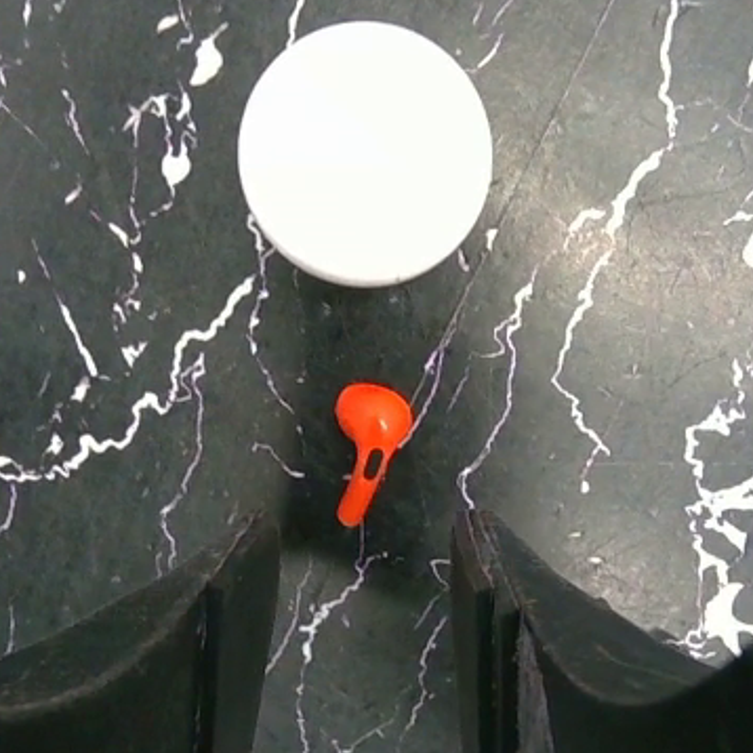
Input: Give me the fingertip distance to the tiny red plastic earbud. Reply in plain English.
Output: It's 37 mm.
Input: Determine whether the white round disc is within 56 mm of the end-effector fingertips.
Output: nope
